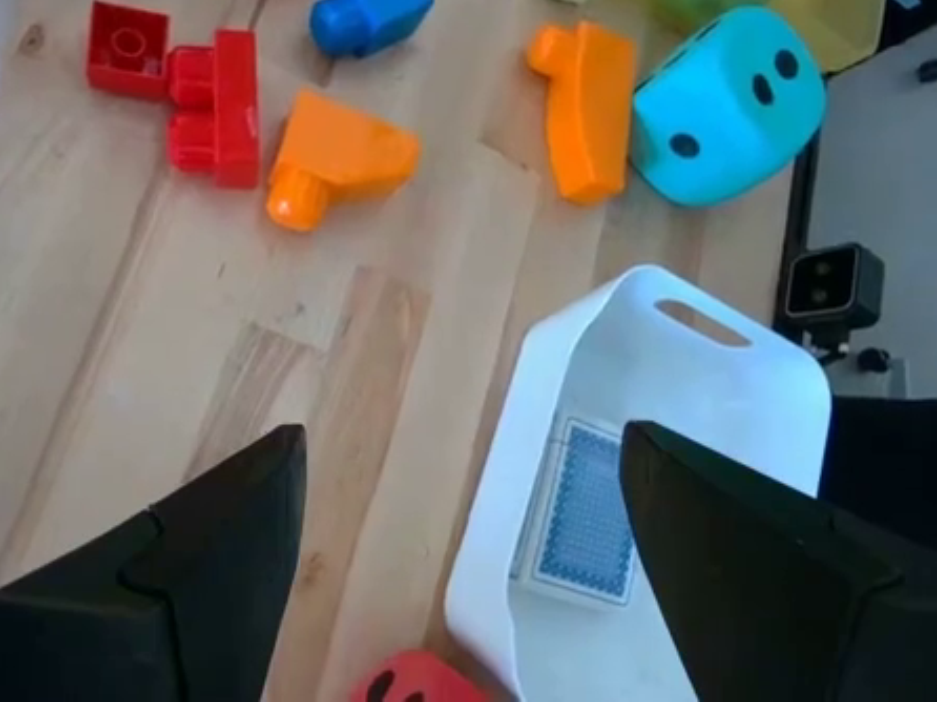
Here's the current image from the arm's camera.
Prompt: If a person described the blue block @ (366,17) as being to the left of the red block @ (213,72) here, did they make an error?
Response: Yes

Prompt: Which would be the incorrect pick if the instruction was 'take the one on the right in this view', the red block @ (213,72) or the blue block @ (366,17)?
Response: The red block

